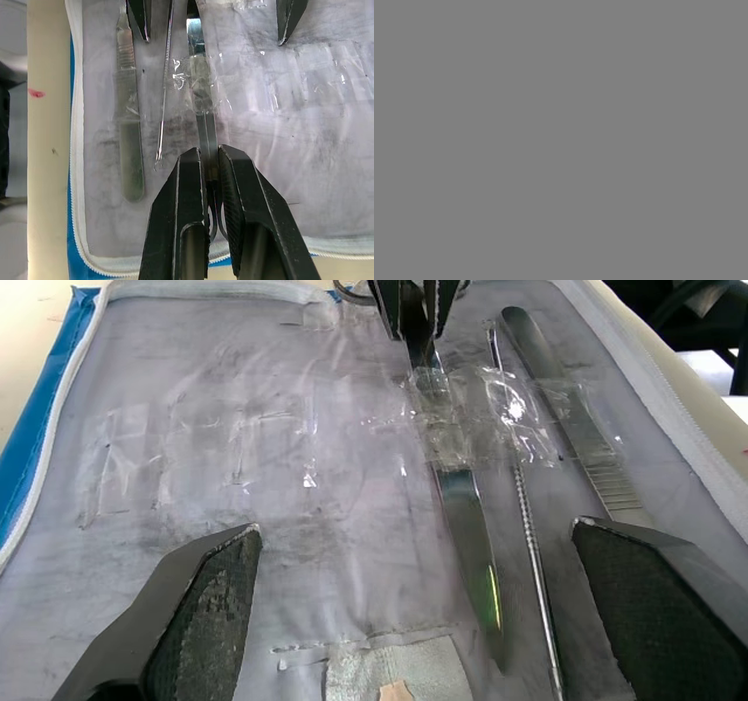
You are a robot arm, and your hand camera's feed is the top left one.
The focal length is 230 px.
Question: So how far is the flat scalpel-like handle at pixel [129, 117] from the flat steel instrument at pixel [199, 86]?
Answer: 0.038 metres

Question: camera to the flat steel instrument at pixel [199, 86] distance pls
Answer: 0.117 metres

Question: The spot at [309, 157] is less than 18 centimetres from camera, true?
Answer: Yes

